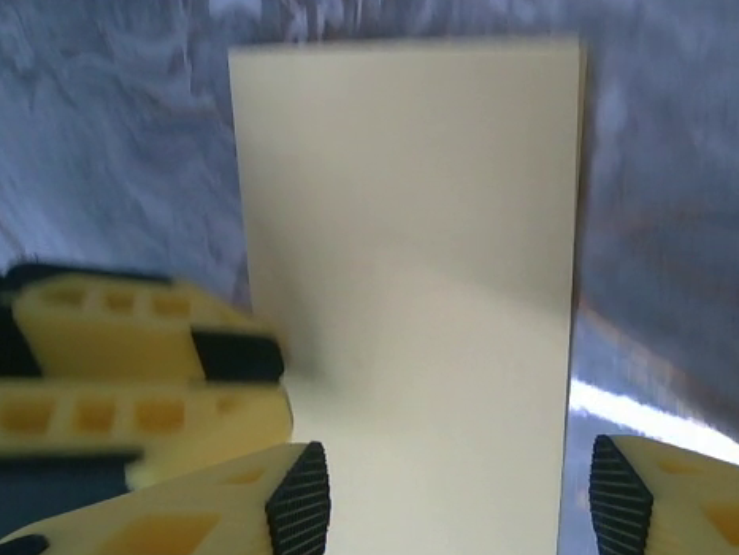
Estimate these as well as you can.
1. how much do we translate the arm in the plane normal to the approach direction to target the paper at (411, 249)
I need it in cm. Just the number. Positive means right and up.
(-1.0, 1.1)
2. Robot, how far forward along the gripper's pointing direction is the paper at (411, 249) from your fingertips, in cm? Just the number.
5.1
